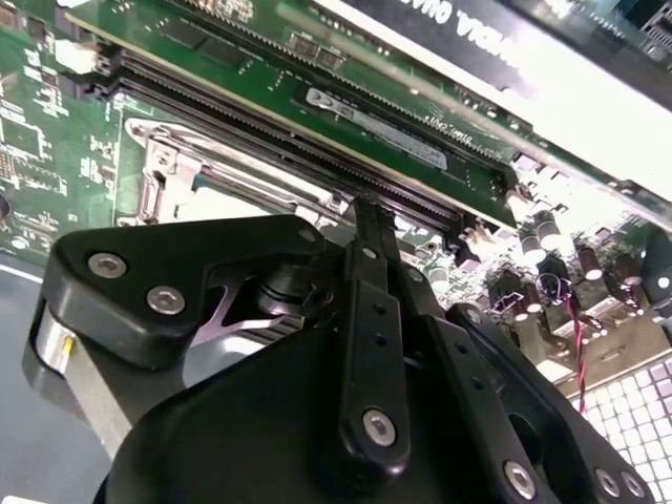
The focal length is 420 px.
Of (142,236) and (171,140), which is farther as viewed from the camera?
(171,140)

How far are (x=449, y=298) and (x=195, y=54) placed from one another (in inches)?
5.97

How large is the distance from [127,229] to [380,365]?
0.06 meters

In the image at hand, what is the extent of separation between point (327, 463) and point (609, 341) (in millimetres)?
165

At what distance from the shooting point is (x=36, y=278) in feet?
0.73

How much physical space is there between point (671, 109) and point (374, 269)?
0.07 meters

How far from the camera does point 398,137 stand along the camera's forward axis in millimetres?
127

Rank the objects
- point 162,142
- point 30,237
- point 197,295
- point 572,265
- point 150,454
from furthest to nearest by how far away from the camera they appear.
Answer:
point 30,237 > point 572,265 > point 162,142 > point 197,295 > point 150,454

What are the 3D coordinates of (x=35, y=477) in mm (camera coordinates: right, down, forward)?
(-128, 97, 176)

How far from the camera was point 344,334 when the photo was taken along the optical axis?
8.0cm

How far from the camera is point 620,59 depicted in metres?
0.06

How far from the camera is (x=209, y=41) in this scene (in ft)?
0.38

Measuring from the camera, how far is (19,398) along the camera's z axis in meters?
0.19

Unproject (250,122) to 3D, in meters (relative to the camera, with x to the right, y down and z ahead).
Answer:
(-0.029, -0.044, 0.144)

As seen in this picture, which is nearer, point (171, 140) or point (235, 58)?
point (235, 58)

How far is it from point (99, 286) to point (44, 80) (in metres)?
0.12

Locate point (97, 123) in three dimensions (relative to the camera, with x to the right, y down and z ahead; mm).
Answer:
(-90, -48, 157)

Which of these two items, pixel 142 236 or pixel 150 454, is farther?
pixel 142 236

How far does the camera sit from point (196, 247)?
8.8cm

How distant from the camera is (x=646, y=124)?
2.43 inches

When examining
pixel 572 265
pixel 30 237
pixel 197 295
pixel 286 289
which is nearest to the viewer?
pixel 197 295

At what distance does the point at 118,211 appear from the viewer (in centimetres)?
18.9

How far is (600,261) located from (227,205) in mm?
156
